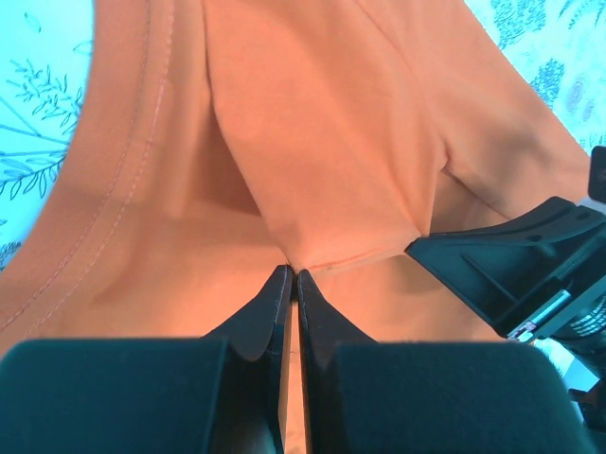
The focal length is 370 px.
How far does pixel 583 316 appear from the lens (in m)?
0.25

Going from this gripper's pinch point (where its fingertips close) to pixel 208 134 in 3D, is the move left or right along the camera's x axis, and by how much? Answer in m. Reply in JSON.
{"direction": "left", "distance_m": 0.038}

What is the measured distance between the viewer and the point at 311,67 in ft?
0.59

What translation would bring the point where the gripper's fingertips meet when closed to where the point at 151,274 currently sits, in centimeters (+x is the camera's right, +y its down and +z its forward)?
(-6.7, 0.3, 2.6)

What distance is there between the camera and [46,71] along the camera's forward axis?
5.18 inches

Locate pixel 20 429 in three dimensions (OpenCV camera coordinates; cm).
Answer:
(-2.2, 1.6, 2.9)

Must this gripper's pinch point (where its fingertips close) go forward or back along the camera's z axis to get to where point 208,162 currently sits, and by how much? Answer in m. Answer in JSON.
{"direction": "forward", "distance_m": 0.023}

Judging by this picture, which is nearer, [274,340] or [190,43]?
[274,340]

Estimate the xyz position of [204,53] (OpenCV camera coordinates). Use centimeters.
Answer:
(-3.8, -7.4, 15.5)

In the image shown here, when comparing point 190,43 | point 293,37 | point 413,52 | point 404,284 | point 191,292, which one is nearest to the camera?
point 190,43

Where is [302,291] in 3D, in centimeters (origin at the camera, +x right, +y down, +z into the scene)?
(0.2, 1.9, 11.2)

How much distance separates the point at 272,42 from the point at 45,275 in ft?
0.45

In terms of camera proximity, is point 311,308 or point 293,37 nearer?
point 311,308

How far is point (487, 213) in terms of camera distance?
326mm

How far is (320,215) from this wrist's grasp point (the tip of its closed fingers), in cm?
5.5

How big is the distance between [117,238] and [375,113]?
0.479 feet

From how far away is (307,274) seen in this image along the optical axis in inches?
5.08

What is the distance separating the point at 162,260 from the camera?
177mm

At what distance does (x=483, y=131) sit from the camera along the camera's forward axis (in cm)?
27.5

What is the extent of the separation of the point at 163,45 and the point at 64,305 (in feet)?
0.37

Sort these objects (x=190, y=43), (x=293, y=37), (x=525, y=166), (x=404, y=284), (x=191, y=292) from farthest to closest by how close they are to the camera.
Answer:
(x=525, y=166) > (x=404, y=284) > (x=191, y=292) > (x=293, y=37) > (x=190, y=43)

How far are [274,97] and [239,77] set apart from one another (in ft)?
0.06

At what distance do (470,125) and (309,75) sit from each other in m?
0.14

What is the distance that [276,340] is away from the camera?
85 millimetres

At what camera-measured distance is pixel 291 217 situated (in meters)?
0.19

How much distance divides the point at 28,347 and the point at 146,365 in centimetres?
1.1

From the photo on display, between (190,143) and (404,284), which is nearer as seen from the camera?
(190,143)
